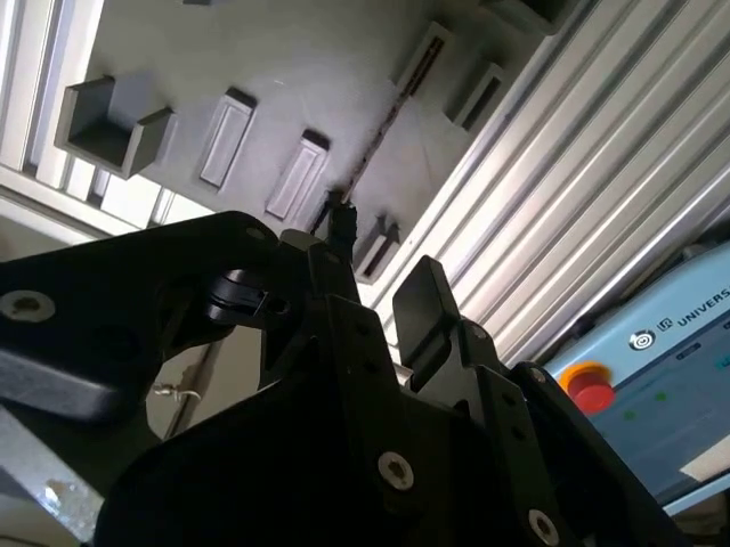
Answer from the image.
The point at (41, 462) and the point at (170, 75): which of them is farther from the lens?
point at (170, 75)

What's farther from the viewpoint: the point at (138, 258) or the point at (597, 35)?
point at (597, 35)

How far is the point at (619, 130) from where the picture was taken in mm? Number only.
270

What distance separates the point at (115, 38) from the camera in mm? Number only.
238

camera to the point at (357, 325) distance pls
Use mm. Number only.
89

